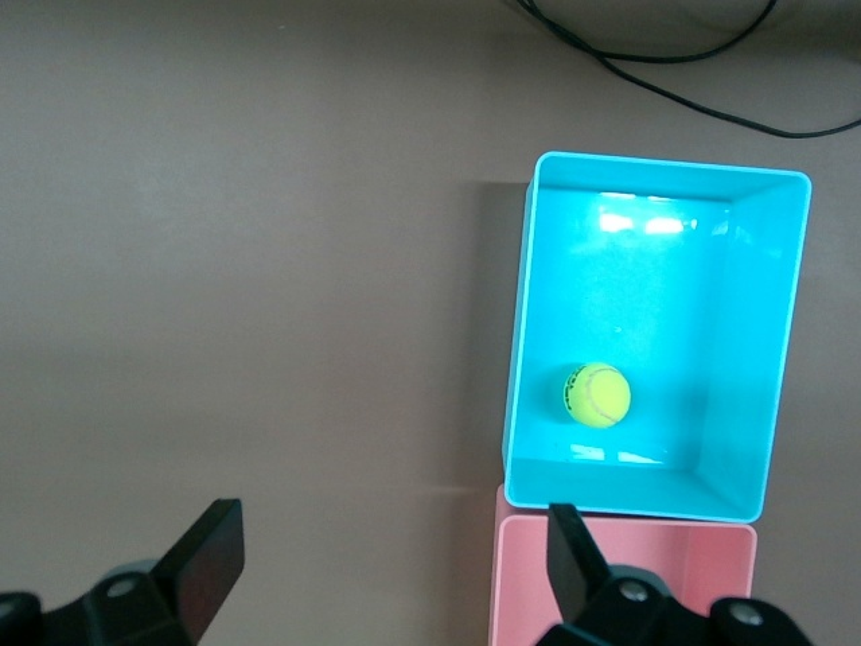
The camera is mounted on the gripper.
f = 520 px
Operator: Width of the yellow-green tennis ball please.
Robot: Around 6.3 cm
Operator: Can you tell how far the pink bin at (704, 559) is from the camera?
Robot: Around 56.5 cm
